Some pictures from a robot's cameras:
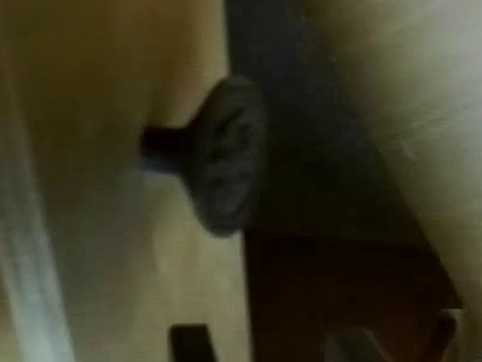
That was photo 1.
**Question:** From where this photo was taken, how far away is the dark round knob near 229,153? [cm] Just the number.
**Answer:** 17.4

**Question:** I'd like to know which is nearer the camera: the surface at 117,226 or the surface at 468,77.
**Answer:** surface at 117,226

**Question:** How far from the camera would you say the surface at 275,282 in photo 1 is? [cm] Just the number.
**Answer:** 89.5

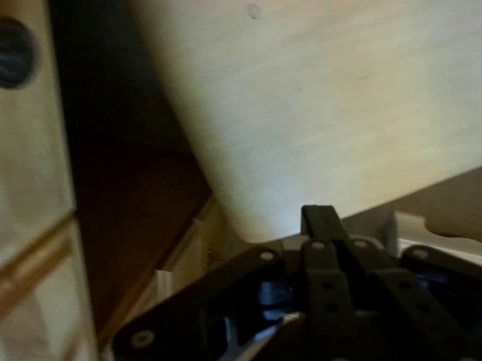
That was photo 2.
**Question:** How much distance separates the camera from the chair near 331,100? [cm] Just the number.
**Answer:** 39.5

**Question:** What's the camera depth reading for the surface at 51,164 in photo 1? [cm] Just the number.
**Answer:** 15.6

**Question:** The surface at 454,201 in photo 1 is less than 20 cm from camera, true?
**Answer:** no

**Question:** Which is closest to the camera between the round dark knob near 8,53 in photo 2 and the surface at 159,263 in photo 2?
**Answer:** round dark knob near 8,53 in photo 2

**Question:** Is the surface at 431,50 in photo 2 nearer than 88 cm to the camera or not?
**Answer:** yes

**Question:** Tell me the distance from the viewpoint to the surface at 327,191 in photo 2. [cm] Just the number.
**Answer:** 43.9

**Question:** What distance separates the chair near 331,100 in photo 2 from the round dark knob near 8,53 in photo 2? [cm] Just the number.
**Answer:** 30.6

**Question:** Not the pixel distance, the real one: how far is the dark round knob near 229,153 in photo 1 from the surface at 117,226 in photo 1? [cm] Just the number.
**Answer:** 2.7

